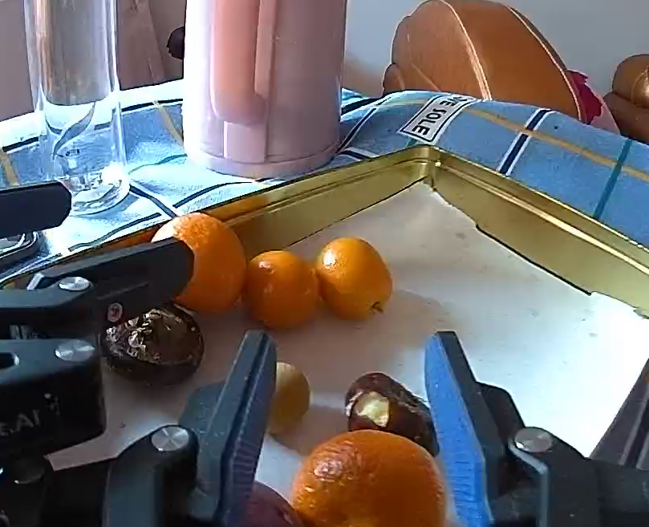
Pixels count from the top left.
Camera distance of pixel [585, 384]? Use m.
~0.212 m.

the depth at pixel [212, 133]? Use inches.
~14.5 in.

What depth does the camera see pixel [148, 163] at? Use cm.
~38.8 cm.

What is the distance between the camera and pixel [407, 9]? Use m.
~2.144 m.

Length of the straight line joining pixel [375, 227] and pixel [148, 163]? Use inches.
~8.1 in.

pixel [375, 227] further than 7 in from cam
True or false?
True.

